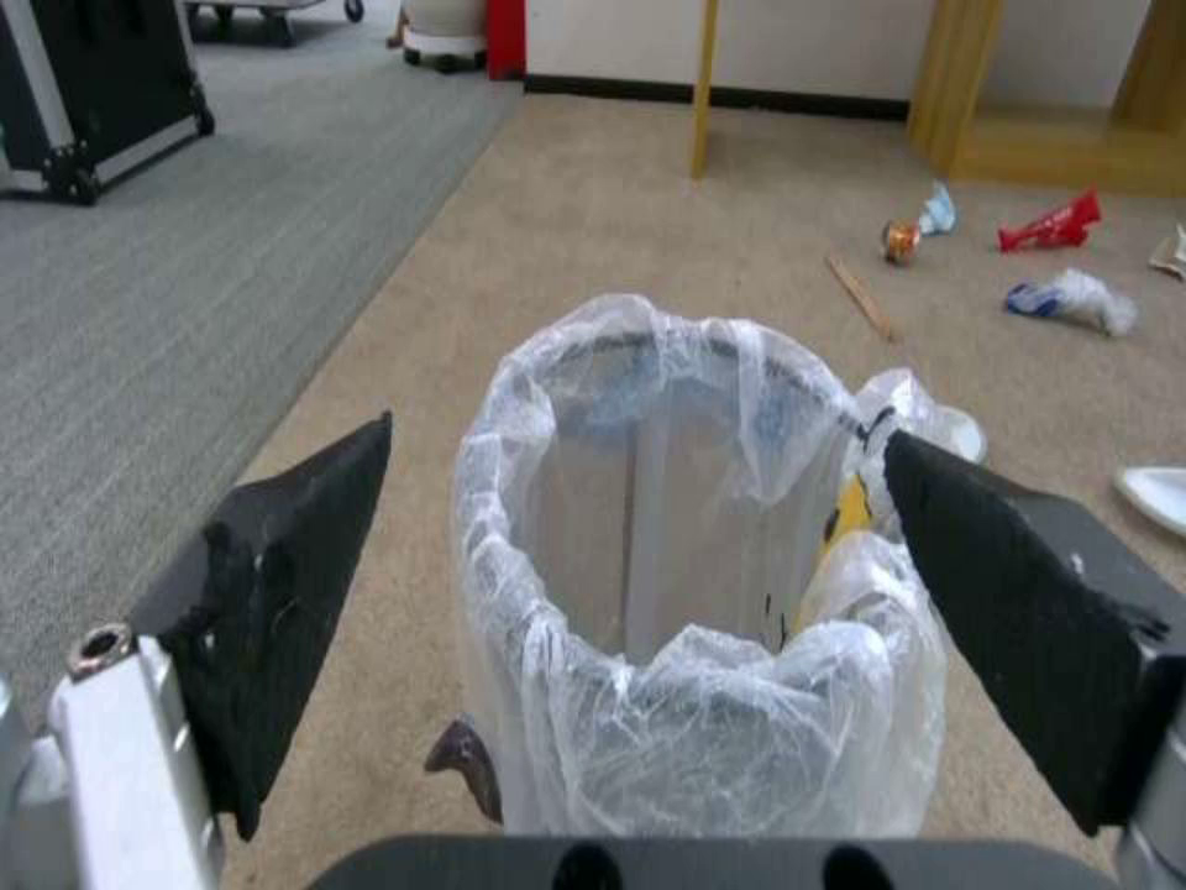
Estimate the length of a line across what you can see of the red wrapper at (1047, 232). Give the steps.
Physical size ≈ 19.7 cm
Opposite edges: (1005, 251), (1099, 210)
Apparent size = √((1099 - 1005)² + (251 - 210)²) = 103 px
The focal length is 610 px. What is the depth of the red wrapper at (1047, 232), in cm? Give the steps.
Distance = focal length · physical size / apparent size = 610 · 19.7 / 103 = 116.7 cm
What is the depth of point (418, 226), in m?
1.244
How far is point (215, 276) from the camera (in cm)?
106.7
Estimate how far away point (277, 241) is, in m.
1.174
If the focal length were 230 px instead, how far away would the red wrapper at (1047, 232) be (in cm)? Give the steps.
Distance = focal length · physical size / apparent size = 230 · 19.7 / 103 = 44.0 cm
